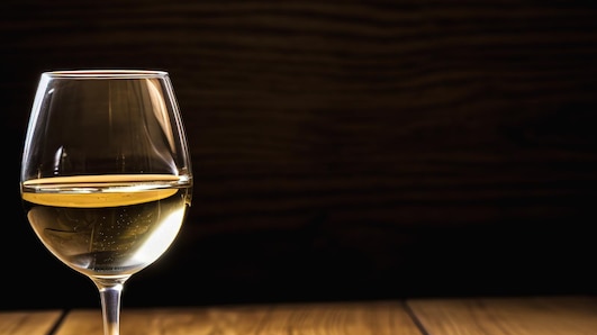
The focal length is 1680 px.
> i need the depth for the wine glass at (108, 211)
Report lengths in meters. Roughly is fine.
It's about 0.81 meters away.
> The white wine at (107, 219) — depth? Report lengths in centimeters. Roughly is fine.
Depth: 81 centimeters.
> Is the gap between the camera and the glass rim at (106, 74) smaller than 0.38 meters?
No
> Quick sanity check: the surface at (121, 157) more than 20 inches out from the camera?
Yes
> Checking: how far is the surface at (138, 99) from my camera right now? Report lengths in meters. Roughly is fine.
It's about 0.83 meters away.
